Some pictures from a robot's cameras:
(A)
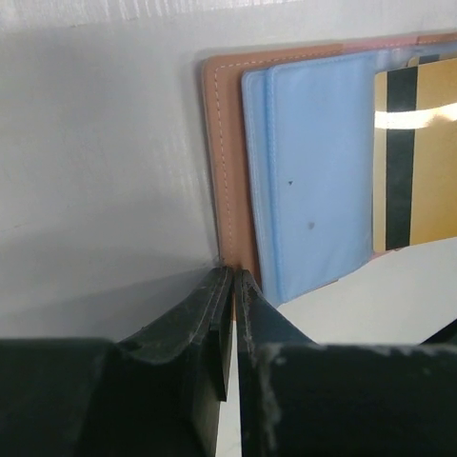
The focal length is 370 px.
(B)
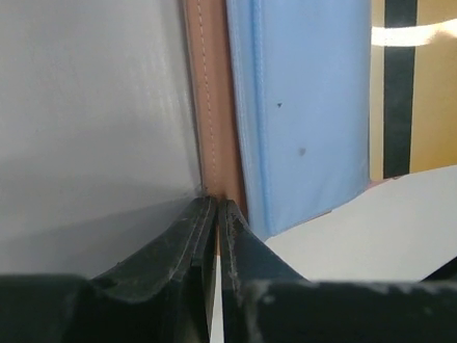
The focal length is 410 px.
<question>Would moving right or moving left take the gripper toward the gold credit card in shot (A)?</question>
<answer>right</answer>
